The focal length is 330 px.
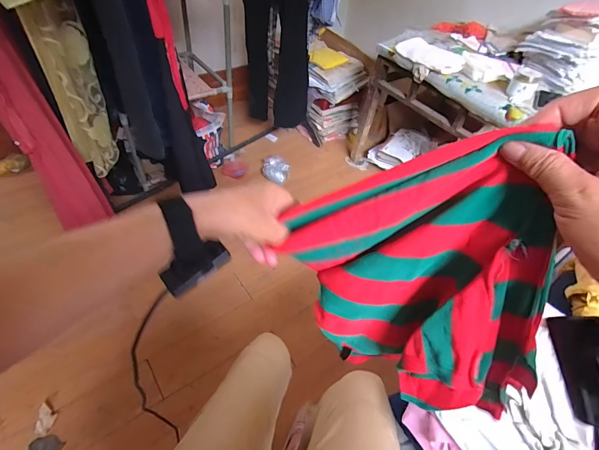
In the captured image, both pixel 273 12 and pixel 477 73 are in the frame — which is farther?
pixel 273 12

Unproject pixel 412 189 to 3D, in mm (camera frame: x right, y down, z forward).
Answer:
(96, -30, 276)

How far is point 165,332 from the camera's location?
118.1 cm

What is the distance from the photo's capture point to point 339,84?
183.6 centimetres

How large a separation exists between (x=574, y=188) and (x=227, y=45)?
5.020ft

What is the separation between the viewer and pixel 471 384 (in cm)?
29.8

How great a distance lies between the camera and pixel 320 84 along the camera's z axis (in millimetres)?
1838

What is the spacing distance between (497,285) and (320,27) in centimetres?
152.5

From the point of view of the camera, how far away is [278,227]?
0.344 metres

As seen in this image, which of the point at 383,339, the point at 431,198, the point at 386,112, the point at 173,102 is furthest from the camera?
the point at 386,112

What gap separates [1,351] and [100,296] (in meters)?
0.069

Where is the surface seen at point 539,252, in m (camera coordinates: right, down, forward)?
(0.188, 0.022, 0.256)

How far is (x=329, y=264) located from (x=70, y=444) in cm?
107.3

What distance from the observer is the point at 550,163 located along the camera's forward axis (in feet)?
0.716

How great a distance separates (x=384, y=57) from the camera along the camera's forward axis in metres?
1.511

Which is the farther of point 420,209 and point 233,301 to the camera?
point 233,301

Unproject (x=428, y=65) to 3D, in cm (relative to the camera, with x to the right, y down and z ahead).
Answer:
(50.3, -62.2, 127.5)

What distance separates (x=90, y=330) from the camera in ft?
3.480

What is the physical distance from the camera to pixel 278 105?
1625 millimetres

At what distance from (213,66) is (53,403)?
5.834 ft

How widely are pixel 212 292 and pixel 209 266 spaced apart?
109.3 centimetres

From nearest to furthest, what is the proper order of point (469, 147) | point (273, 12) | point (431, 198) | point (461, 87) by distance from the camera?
point (469, 147)
point (431, 198)
point (461, 87)
point (273, 12)

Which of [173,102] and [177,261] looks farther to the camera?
[173,102]
